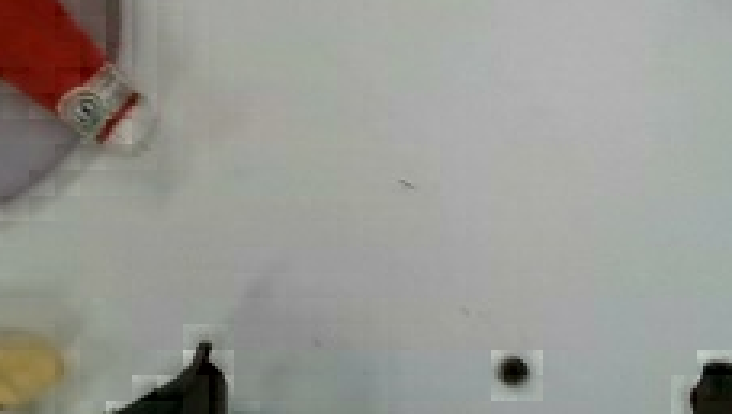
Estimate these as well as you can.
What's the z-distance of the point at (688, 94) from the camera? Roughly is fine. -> I'd estimate 594 millimetres.
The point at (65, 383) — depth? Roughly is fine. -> Looks like 529 millimetres.
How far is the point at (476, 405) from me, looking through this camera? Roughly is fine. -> The point at (476, 405) sits about 562 millimetres away.
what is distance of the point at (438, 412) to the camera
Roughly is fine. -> 560 millimetres.
